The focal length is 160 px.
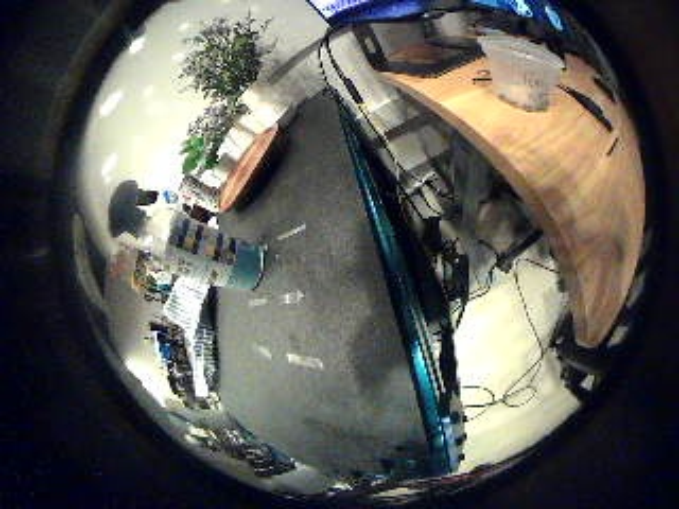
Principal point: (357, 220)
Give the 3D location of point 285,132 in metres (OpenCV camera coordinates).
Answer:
(-0.217, -0.233, 0.387)

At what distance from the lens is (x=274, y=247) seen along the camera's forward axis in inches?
7.47

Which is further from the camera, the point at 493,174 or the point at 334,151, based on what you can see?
the point at 493,174

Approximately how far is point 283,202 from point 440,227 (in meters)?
0.871

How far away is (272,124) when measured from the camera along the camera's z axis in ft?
1.190

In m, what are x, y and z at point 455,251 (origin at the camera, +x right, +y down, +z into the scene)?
(0.472, 0.183, 0.729)

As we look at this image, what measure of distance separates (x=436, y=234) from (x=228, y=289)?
881 millimetres

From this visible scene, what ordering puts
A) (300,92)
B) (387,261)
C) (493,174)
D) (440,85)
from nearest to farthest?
(387,261) → (440,85) → (300,92) → (493,174)

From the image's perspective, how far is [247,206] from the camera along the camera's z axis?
298mm

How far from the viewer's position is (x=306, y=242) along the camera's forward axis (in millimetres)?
164

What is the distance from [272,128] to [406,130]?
24.24 inches

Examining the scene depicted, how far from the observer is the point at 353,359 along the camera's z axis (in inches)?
3.66

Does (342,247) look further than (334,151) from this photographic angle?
No

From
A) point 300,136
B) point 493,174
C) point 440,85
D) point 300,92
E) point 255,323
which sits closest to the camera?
point 255,323

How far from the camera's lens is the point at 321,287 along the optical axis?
5.23 inches

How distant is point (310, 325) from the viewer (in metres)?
0.121

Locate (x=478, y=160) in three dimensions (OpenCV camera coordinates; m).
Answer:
(0.285, -0.136, 0.323)

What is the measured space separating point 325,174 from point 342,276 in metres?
0.130

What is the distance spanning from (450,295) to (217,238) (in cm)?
85.4

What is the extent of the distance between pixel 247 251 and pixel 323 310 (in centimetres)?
13.0

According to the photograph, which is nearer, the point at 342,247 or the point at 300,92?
the point at 342,247

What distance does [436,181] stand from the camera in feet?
3.159

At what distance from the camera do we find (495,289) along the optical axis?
605 mm
